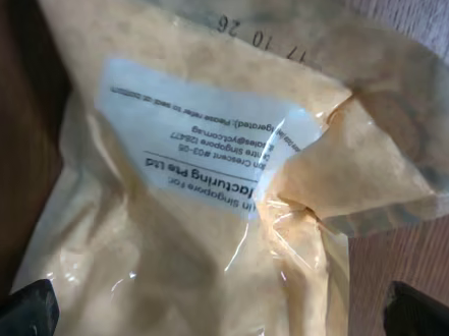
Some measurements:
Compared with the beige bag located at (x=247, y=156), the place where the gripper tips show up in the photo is lower.
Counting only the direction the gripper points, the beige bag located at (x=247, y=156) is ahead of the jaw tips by 7 mm.
